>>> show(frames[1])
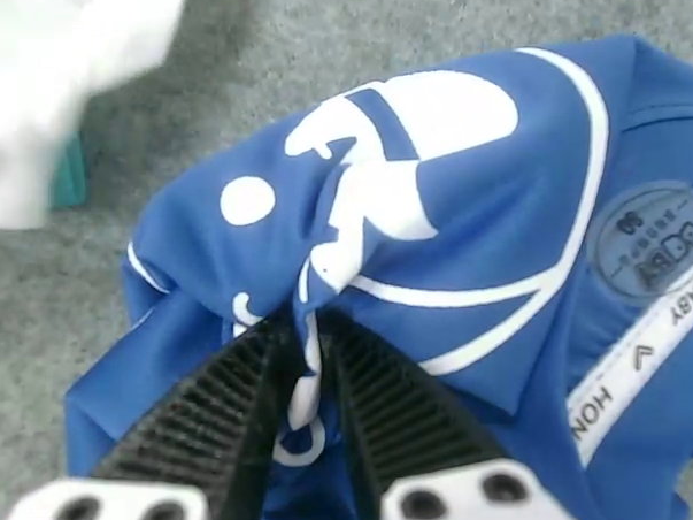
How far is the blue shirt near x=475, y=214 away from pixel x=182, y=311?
6.8 cm
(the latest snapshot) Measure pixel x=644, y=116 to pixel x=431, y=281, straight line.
6.6 cm
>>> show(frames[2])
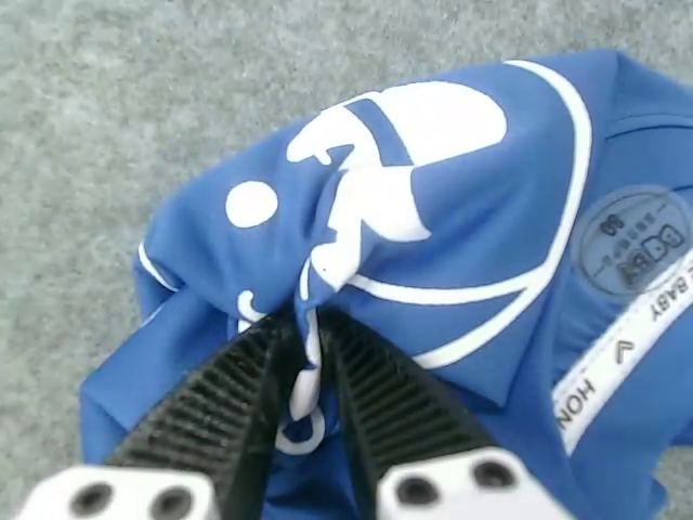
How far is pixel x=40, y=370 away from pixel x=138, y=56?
8.2 cm
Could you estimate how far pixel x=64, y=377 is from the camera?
12.4 cm
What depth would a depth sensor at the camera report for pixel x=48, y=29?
12.3 cm
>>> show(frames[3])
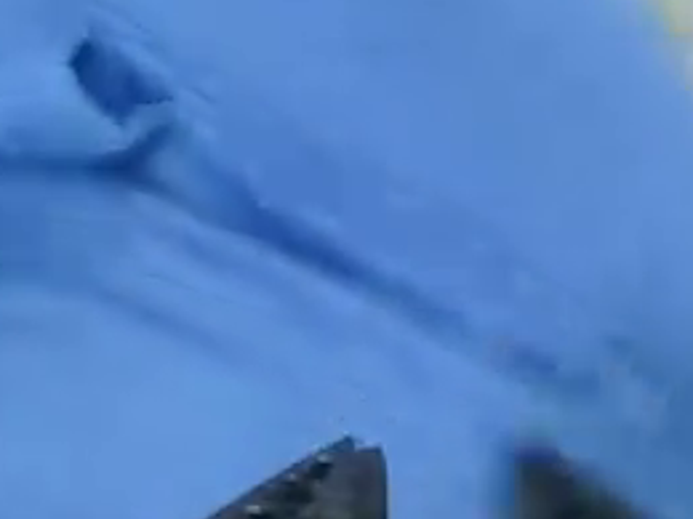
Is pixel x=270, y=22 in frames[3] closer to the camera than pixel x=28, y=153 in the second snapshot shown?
no
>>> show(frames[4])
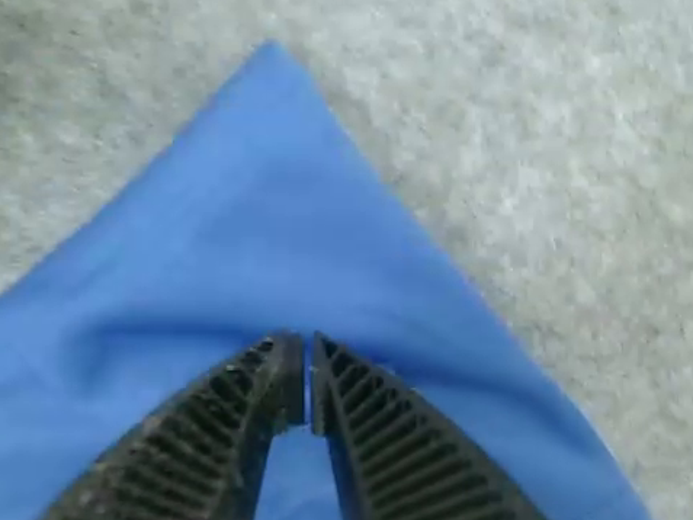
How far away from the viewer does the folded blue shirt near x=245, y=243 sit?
17.0 cm
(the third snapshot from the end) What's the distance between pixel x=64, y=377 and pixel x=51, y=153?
5.6 cm
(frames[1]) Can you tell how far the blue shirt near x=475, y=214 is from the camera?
11.1 cm
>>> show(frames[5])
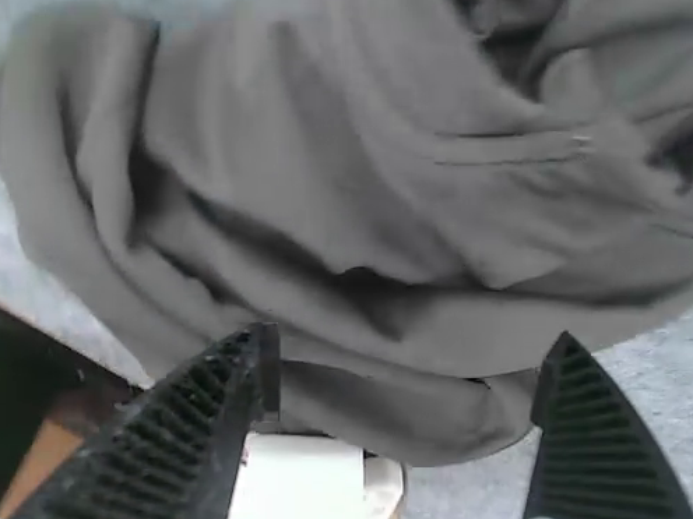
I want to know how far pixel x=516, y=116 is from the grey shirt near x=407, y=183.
3.1 cm
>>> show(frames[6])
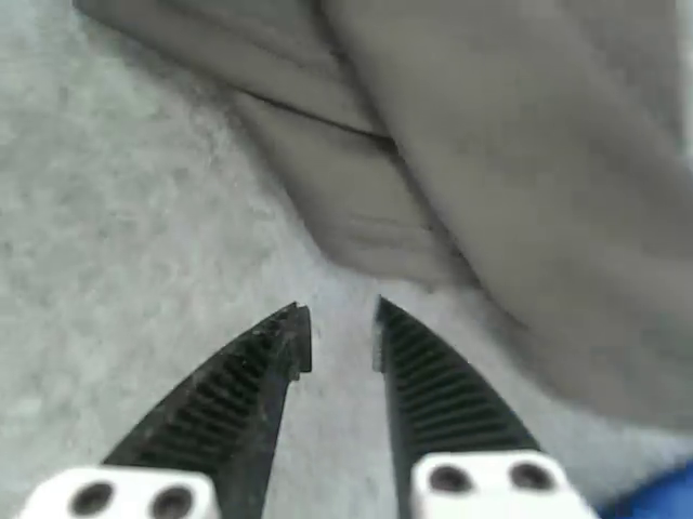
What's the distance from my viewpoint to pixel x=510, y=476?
7.7 cm
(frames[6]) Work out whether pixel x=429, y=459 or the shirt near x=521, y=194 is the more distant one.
the shirt near x=521, y=194
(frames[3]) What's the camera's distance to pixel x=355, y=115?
17.7 cm
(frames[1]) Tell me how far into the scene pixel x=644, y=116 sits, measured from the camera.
12.4 cm
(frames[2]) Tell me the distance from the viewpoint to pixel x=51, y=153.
12.4 cm
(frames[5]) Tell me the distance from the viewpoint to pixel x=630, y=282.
19.1 cm
